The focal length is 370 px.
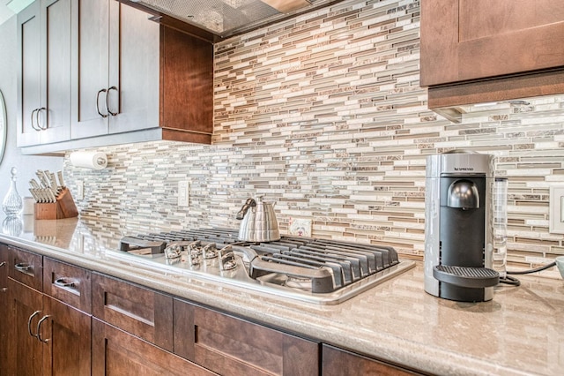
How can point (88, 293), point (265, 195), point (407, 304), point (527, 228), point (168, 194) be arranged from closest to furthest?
point (407, 304), point (527, 228), point (88, 293), point (265, 195), point (168, 194)

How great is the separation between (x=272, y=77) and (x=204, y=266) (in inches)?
32.8

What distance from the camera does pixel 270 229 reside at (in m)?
1.20

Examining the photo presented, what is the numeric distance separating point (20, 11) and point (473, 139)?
291cm

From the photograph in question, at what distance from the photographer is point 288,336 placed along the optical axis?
26.6 inches

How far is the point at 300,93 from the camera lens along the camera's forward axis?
1374mm

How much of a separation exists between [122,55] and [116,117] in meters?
0.27

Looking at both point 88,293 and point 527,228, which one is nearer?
point 527,228

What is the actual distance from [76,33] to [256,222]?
59.2 inches

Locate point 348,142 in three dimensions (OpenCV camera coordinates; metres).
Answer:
(0.23, -0.15, 1.25)

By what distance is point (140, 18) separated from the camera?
1.52 metres

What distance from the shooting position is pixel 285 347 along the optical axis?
0.68 m

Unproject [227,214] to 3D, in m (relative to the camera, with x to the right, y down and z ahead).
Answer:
(-0.24, 0.12, 1.62)

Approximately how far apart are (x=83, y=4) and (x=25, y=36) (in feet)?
2.52

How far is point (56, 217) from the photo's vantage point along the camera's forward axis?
2.34 m

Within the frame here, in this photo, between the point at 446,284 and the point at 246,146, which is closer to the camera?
the point at 446,284

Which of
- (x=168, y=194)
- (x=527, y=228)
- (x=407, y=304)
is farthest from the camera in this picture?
(x=168, y=194)

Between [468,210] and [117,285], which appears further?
[117,285]

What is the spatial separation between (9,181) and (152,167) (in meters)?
2.25

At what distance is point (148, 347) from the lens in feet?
3.08

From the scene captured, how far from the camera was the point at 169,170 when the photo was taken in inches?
74.0

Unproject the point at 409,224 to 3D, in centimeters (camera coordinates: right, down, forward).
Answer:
(39, 11, 112)

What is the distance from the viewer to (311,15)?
1336 mm
